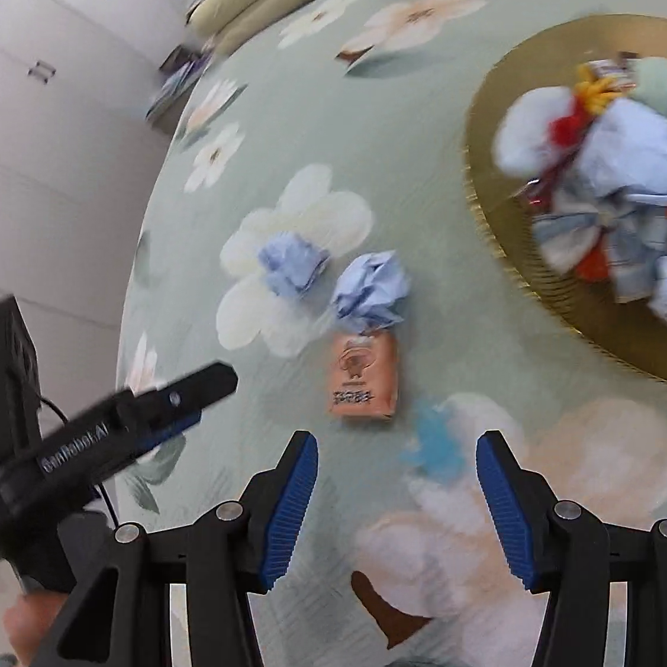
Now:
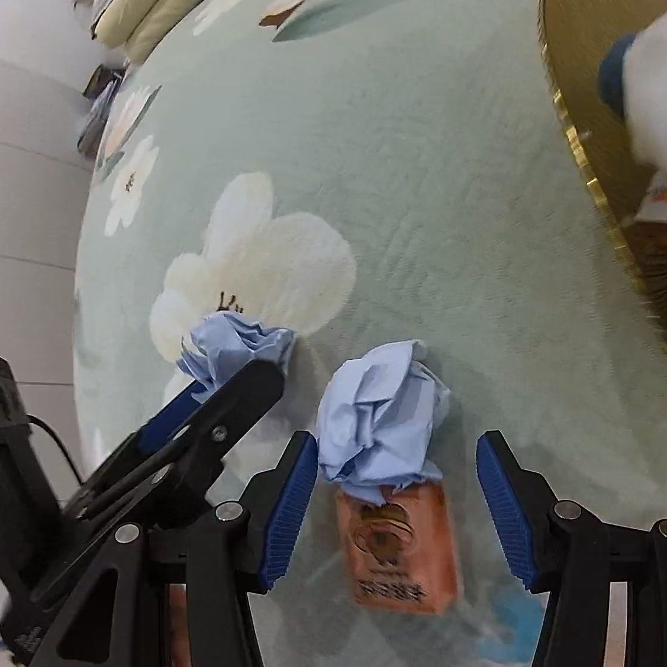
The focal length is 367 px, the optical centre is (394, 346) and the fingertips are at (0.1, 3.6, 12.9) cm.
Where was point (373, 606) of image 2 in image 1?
[340, 411]
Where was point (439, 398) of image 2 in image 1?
[403, 280]
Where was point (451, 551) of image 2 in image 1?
[394, 377]
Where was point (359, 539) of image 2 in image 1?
[341, 362]
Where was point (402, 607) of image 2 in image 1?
[358, 409]
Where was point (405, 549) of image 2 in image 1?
[368, 365]
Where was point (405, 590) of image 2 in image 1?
[362, 395]
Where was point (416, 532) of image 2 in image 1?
[376, 354]
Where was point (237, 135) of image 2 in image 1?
[311, 138]
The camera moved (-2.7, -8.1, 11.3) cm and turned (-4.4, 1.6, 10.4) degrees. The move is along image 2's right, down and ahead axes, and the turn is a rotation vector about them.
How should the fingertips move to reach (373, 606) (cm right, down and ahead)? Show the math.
In image 1: (340, 411)
Lens distortion: too large to triangulate
Depth ≈ 12.9 cm
Right of the camera ≈ -0.9 cm
Down from the camera ≈ 11.2 cm
From the fingertips = (right, down, depth) - fingertips = (-0.9, 11.2, 12.9) - (0.1, 3.6, 12.9) = (-1.0, 7.6, 0.0) cm
Between the fingers? no
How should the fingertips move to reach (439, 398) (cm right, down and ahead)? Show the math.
In image 1: (403, 280)
Lens distortion: small
Corrected for the turn = (403, 280) rotated by (4.4, -1.6, -10.4) degrees = (378, 251)
Shift in y = 251 - 398 = -147 px
Pixels from centre = 251 - 346 = -95 px
Depth = (focal length × move down - pixels from centre × move ahead) / shift = (367 × (-8.1) - (-95) × 11.3) / (-147) = (-2972.7 - (-1073.5)) / (-147) = -1899.2 / (-147) = 12.9 cm
Right of the camera = (x - centre x) × depth / focal length = (439 - 394) × 12.9 / 367 = 1.6 cm
Down from the camera = (y - centre y) × depth / focal length = (398 - 346) × 12.9 / 367 = 1.8 cm
From the fingertips = (right, down, depth) - fingertips = (1.6, 1.8, 12.9) - (0.1, 3.6, 12.9) = (1.5, -1.8, 0.0) cm
Between the fingers? maybe
